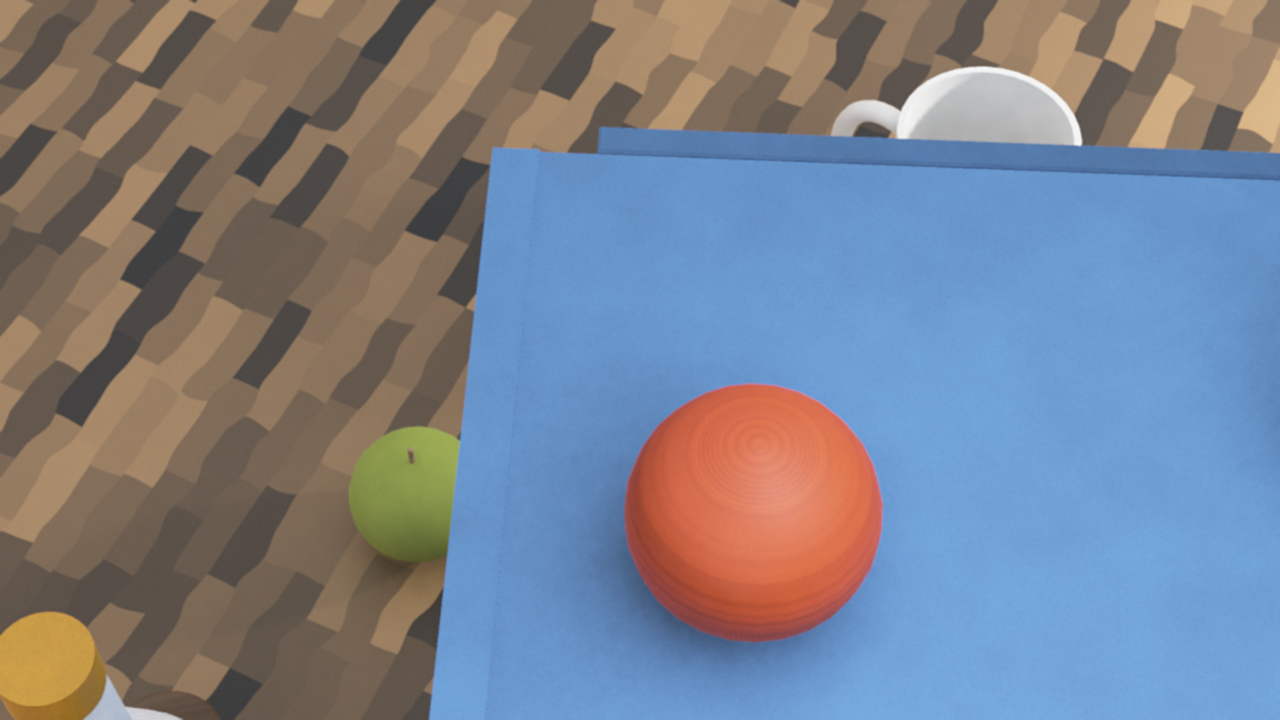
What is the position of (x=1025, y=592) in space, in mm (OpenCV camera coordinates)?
(89, 54, 495)

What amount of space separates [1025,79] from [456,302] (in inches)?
11.61

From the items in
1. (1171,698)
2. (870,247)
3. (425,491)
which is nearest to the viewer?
(1171,698)

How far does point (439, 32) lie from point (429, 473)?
0.317 m

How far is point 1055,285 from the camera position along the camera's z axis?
0.544 metres

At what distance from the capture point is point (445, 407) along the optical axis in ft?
3.365

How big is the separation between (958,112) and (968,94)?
0.50 inches

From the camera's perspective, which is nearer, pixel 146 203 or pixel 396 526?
pixel 396 526

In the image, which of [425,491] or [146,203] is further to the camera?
[146,203]

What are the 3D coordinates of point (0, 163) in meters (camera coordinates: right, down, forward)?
(-0.330, -0.101, 1.109)

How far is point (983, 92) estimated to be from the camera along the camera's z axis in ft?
3.318

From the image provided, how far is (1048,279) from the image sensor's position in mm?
545

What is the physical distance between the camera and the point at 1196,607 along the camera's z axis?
1.616 feet

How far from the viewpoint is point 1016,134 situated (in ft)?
3.370

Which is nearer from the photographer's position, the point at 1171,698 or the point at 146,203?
the point at 1171,698

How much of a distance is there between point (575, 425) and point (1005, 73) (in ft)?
1.756

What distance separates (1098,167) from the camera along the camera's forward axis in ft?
2.496

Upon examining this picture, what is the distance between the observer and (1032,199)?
56.0 centimetres

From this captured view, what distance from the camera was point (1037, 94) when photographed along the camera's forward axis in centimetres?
99.8

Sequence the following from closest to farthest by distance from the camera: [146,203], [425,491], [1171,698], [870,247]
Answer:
[1171,698]
[870,247]
[425,491]
[146,203]

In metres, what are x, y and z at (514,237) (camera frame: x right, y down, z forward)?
(-0.032, -0.031, 0.551)

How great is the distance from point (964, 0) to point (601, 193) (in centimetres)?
66.3

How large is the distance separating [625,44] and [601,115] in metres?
0.052
